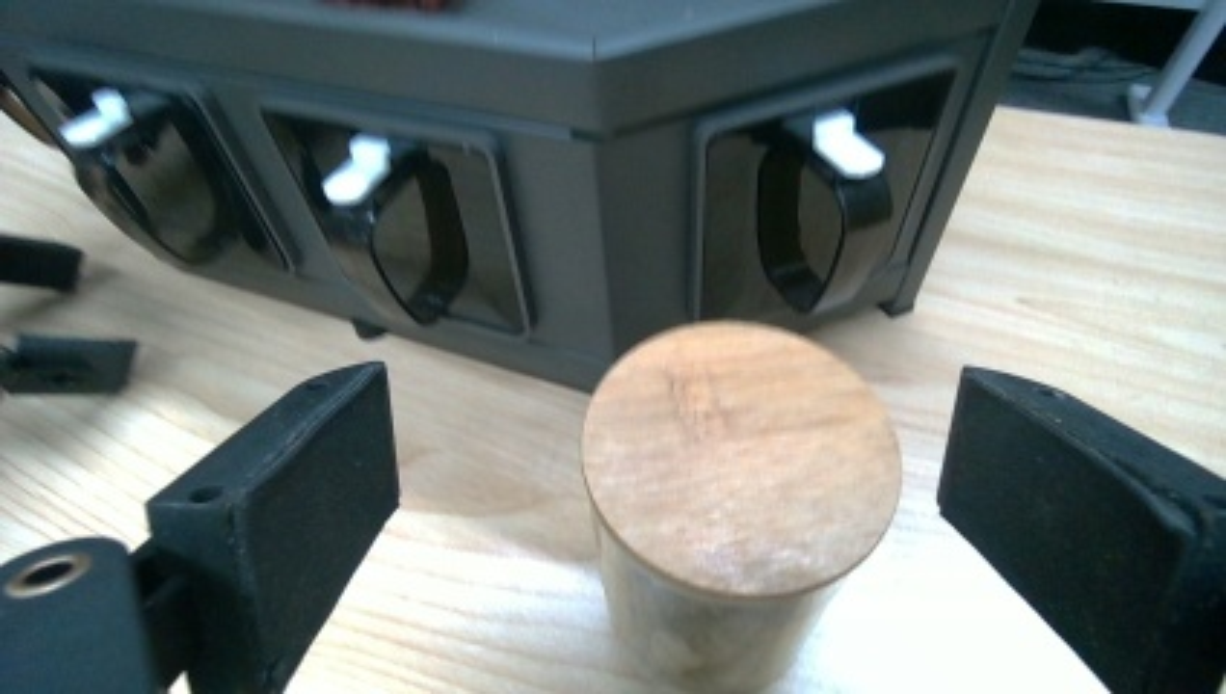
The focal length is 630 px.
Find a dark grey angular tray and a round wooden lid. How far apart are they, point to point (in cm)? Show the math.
Dark grey angular tray: pixel (623, 88), depth ≈ 14.8 cm
Round wooden lid: pixel (741, 458), depth ≈ 13.3 cm
Offset across the image ≈ 8.8 cm
Depth offset = 14.8 − 13.3 = 1.5 cm
Straight-line distance = √(offset across the image² + depth offset²) = √(8.8² + 1.5²) = 8.9 cm
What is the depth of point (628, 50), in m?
0.142
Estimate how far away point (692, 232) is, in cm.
18.9
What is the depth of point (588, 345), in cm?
22.2
